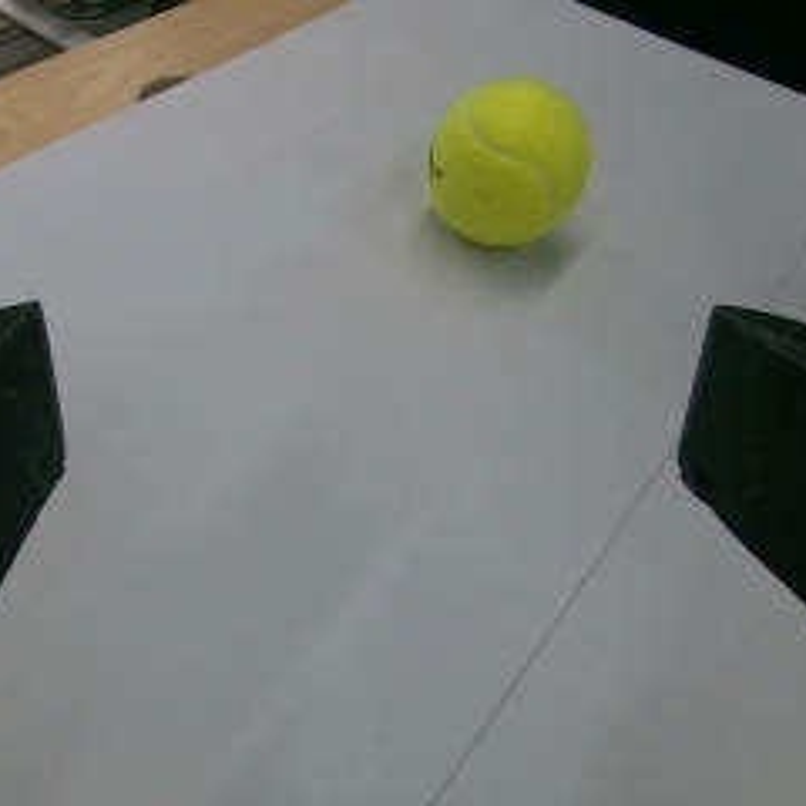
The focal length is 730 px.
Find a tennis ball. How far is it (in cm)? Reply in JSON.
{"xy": [512, 149], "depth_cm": 27.6}
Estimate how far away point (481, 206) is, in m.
0.29
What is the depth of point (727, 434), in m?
0.09
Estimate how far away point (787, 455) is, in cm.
7.9
